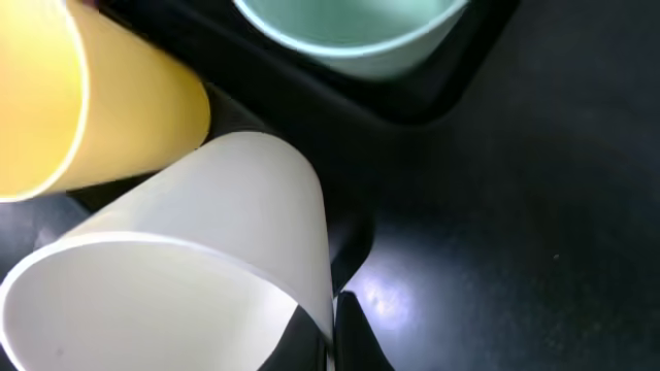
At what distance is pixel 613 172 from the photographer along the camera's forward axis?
14.0 cm

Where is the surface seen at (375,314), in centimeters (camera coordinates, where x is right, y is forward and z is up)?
(2.4, 17.3, -6.5)

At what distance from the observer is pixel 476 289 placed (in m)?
0.159

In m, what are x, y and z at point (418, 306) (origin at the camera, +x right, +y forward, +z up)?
(0.045, 0.167, -0.059)

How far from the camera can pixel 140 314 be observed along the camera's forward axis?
0.103 m

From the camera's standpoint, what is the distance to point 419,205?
16.0 cm

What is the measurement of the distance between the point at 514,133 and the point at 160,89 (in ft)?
0.489

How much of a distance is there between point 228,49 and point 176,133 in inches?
2.24

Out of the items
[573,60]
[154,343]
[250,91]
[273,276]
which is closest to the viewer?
[273,276]

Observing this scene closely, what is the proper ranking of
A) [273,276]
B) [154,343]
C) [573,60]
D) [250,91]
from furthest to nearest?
[250,91], [573,60], [154,343], [273,276]

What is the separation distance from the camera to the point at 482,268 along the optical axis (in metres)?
0.157

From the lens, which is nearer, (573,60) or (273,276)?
(273,276)

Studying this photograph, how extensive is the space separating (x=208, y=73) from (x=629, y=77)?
19.1cm

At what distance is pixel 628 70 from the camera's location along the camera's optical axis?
0.438 feet

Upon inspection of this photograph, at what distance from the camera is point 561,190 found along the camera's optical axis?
14.5 cm

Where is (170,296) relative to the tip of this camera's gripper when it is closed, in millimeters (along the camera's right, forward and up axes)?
(-52, 13, -1)

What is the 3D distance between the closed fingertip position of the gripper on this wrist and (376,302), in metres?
0.082

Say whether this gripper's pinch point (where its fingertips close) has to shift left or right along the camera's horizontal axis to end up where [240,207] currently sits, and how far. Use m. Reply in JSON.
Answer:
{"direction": "left", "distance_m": 0.021}

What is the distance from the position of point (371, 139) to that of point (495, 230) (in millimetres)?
70

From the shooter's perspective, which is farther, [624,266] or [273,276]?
[624,266]

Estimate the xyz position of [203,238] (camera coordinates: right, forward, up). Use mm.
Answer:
(-24, 66, -10)

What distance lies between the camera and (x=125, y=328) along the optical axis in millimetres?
99

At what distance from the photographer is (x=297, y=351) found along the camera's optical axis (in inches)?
2.61

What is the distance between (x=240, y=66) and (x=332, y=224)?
0.313 feet

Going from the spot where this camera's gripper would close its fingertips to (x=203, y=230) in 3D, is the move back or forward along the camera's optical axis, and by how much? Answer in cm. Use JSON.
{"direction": "back", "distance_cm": 3.0}

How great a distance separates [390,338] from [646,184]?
5.16 inches
